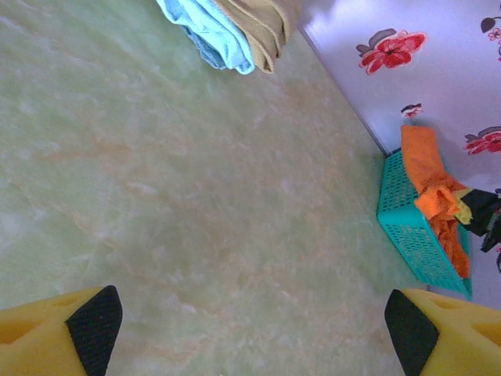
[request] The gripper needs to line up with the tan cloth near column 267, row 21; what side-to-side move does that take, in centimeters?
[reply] Right: 1.1 cm.
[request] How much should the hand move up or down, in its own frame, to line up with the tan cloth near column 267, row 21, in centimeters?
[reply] Up: 6.8 cm.
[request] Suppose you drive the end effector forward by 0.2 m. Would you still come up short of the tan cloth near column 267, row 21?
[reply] Yes.
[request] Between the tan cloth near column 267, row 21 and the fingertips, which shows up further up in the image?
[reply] The tan cloth near column 267, row 21.
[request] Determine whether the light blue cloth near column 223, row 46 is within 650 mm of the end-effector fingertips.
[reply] Yes.
